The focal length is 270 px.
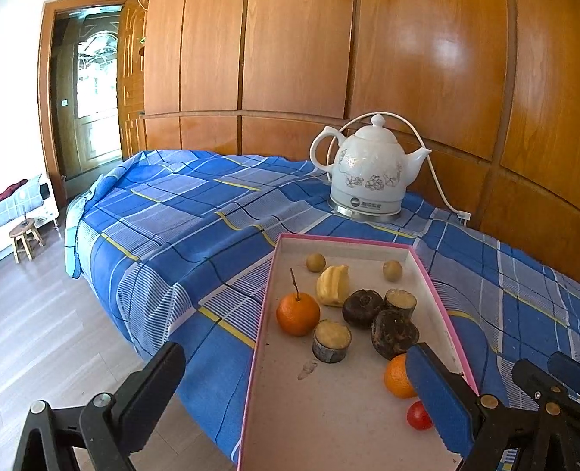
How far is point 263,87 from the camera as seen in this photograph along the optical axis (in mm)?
728

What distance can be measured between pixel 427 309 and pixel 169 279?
31.4cm

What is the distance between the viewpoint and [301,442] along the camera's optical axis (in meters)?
0.149

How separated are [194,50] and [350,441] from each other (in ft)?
3.896

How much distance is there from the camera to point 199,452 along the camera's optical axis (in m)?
0.520

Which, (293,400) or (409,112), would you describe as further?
(409,112)

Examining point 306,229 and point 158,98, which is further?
point 158,98

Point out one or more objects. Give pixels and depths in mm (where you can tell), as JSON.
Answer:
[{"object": "small stool", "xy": [25, 232]}, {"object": "small red tomato", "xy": [419, 416], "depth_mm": 146}, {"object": "white electric kettle", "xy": [368, 172], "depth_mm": 440}, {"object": "pink-rimmed tray", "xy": [254, 379], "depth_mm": 176}, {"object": "yellow fruit", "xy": [332, 284], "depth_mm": 274}]

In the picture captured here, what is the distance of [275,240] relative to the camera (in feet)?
1.301

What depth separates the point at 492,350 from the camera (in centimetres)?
21.5

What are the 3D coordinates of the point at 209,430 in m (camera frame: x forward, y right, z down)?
(0.173, -0.071, 0.164)

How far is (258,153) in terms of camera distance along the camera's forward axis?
849mm

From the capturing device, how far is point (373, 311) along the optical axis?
0.240m

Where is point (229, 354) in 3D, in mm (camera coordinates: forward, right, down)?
(221, -57, 108)

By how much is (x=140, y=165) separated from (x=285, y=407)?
81.8 cm

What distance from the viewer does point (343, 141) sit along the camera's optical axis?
18.96 inches

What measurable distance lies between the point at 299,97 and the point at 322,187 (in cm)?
30.0

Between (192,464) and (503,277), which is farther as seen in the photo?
(192,464)
